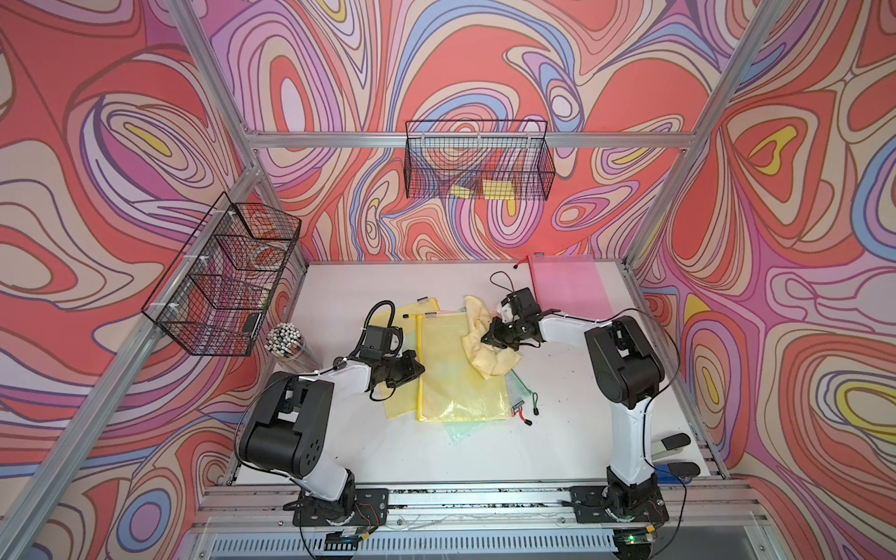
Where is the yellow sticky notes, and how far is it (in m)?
(493, 191), 0.845 m
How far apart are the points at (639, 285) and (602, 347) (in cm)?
78.9
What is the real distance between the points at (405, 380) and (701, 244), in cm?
85.6
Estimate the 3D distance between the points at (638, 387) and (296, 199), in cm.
104.2
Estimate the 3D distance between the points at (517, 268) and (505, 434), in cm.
57.8
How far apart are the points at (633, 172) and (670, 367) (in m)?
0.59
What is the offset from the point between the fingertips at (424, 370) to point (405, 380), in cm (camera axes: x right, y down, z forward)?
-4.0, 0.3, -9.2
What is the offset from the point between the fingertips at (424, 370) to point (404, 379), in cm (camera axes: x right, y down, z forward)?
-4.1, 0.1, -9.4
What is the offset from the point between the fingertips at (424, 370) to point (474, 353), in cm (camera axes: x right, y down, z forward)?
14.0, -4.2, 3.7
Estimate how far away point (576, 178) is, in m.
1.02
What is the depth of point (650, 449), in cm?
62.6
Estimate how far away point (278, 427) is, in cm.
46.9
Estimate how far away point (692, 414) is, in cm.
93.4
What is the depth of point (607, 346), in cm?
56.8
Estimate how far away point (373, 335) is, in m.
0.77
